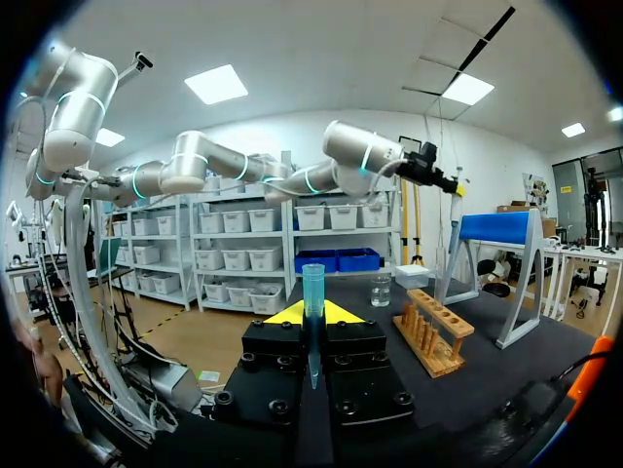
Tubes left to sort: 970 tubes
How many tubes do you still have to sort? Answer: 970 tubes
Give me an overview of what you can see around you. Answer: My black gripper is holding a translucent blue tube over a dark table with a wooden rack, a clear glass container and a blue bar on grey supports. White robot arms reach across the view from the left. Behind them are shelves of white bins in a brightly lit room.
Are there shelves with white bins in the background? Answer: Yes, shelves holding white bins stand in the background.
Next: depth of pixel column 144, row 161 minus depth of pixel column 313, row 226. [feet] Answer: approximately 2.3 ft
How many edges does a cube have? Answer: 12 edges
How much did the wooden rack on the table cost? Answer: I can't tell from the photo.
